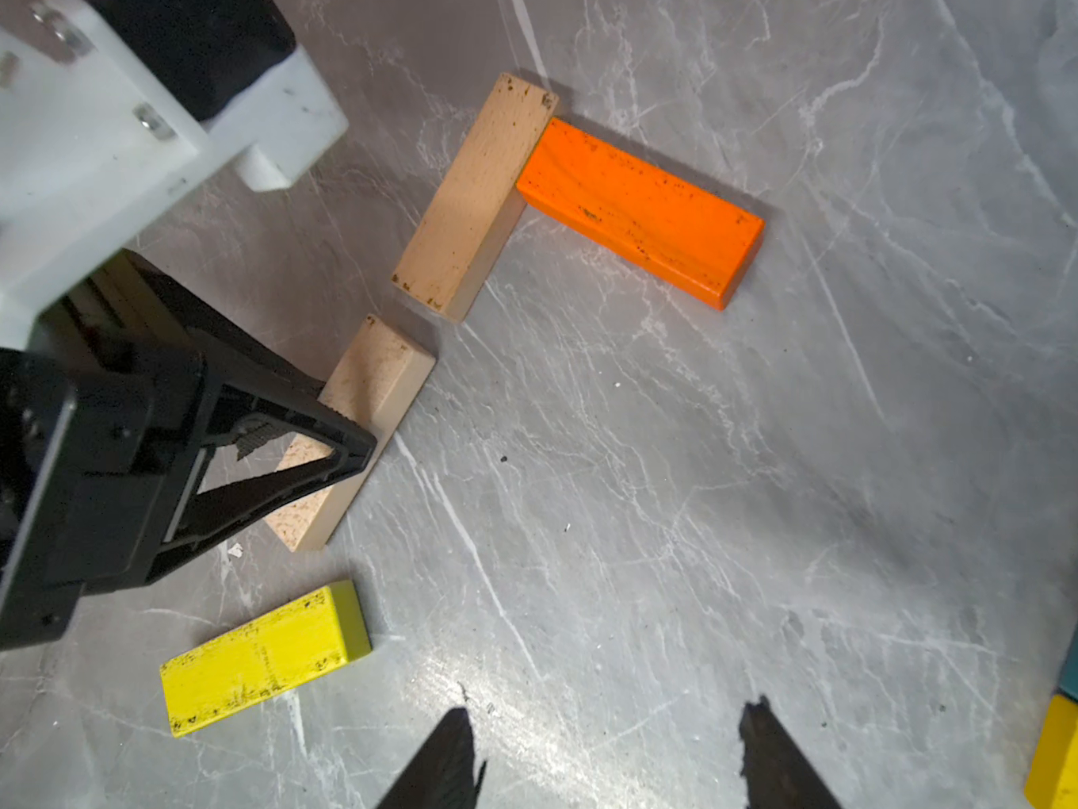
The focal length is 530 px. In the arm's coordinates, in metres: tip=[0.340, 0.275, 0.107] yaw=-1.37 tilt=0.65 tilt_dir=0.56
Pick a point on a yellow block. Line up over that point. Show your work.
Yellow block: pixel (266, 657)
Spot straight below the gripper: (682, 629)
Offset right in the picture: about -0.165 m
Offset up in the picture: about -0.017 m
Picture right, in the arm's axes = (cos(yaw), sin(yaw)) = (cos(-1.37), sin(-1.37)) = (0.199, -0.980)
Picture up, in the arm's axes = (-sin(yaw), cos(yaw)) = (0.980, 0.199)
Move = offset right * picture right + offset up * picture up = -0.165 * (0.199, -0.980) + (-0.017) * (0.980, 0.199) = (-0.049, 0.158) m
New position = tip + move = (0.340, 0.275) + (-0.049, 0.158) = (0.291, 0.433) m
Length of the move = sqrt((-0.049)^2 + 0.158^2) = 0.165 m
Already lined up (within 0.02 m)? 0.165 >= 0.02, so no
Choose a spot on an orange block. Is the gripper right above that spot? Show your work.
Orange block: pixel (638, 212)
Spot straight below the gripper: (682, 629)
Offset right in the picture: about -0.012 m
Offset up in the picture: about 0.136 m
Picture right, in the arm's axes = (cos(yaw), sin(yaw)) = (cos(-1.37), sin(-1.37)) = (0.199, -0.980)
Picture up, in the arm's axes = (-sin(yaw), cos(yaw)) = (0.980, 0.199)
Move = offset right * picture right + offset up * picture up = -0.012 * (0.199, -0.980) + 0.136 * (0.980, 0.199) = (0.131, 0.039) m
New position = tip + move = (0.340, 0.275) + (0.131, 0.039) = (0.471, 0.314) m
Length of the move = sqrt(0.131^2 + 0.039^2) = 0.137 m
Lined up (within 0.02 m)? 0.137 >= 0.02, so no
